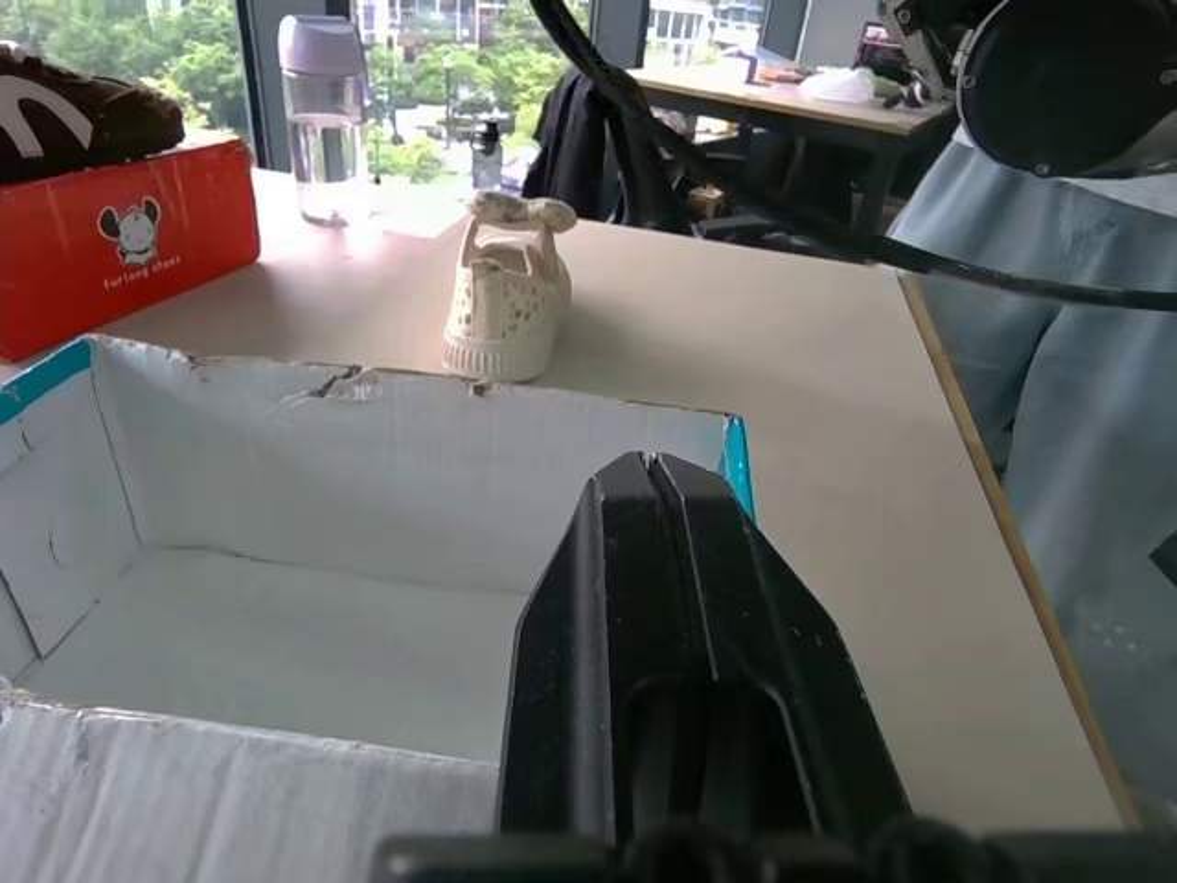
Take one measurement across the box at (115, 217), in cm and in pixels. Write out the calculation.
Physical size ≈ 8.1 cm
Endpoints: (104, 168), (137, 308)
Size in pixels = sqrt((137 - 104)^2 + (308 - 168)^2) = 144 px
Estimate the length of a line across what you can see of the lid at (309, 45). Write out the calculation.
Physical size ≈ 6.4 cm
Endpoints: (278, 45), (361, 45)
Size in pixels = 361 - 278 = 83 px
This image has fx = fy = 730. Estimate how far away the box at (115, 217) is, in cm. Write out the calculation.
Depth = focal length * physical size / size in pixels = 730 * 8.1 / 144 = 41.1 cm
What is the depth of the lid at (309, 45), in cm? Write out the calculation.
Depth = focal length * physical size / size in pixels = 730 * 6.4 / 83 = 56.3 cm
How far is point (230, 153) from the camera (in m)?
0.490
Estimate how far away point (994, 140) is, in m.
0.235
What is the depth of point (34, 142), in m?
0.377
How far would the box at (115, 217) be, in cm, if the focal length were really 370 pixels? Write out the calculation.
Depth = focal length * physical size / size in pixels = 370 * 8.1 / 144 = 20.8 cm
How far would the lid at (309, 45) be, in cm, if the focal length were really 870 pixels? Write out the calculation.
Depth = focal length * physical size / size in pixels = 870 * 6.4 / 83 = 67.1 cm
